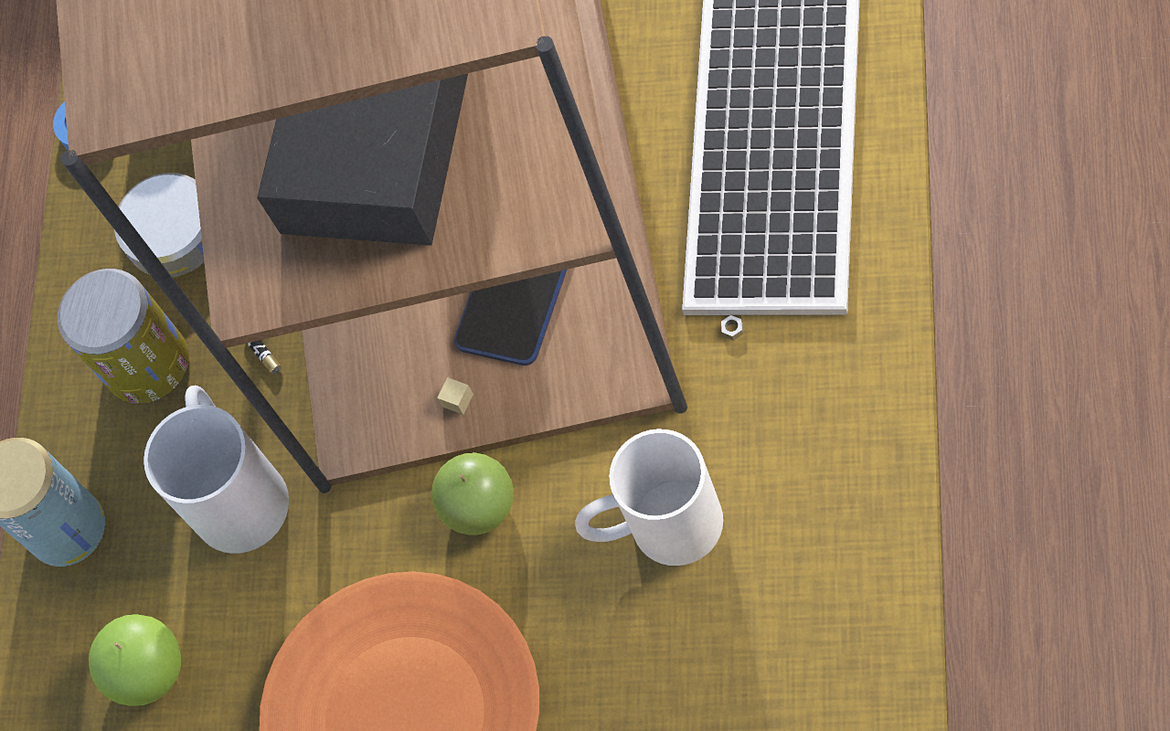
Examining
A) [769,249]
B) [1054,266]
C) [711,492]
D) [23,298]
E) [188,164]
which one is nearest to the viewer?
[711,492]

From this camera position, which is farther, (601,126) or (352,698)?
(601,126)

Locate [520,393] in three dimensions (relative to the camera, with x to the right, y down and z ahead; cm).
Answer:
(-5.1, 2.2, 195.0)

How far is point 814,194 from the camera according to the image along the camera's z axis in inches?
77.58

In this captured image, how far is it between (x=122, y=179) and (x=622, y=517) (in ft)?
1.800

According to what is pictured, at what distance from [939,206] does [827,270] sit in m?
1.098

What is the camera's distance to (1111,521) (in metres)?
2.807

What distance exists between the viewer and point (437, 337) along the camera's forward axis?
1983 mm

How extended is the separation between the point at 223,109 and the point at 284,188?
0.739 ft

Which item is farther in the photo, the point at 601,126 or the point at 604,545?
the point at 601,126

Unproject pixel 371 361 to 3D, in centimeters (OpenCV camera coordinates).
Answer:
(-17.2, -0.3, 198.5)

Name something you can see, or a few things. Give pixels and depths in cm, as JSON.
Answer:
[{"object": "mug", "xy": [204, 465], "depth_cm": 196.2}, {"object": "nut", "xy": [728, 322], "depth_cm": 194.9}]

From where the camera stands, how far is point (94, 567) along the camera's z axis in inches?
77.52

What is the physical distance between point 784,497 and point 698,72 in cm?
37.9

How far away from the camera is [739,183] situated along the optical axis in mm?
1984

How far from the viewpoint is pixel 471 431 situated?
6.379 ft

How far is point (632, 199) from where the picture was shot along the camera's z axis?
2.001 metres

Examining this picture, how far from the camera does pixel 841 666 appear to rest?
182.7 cm
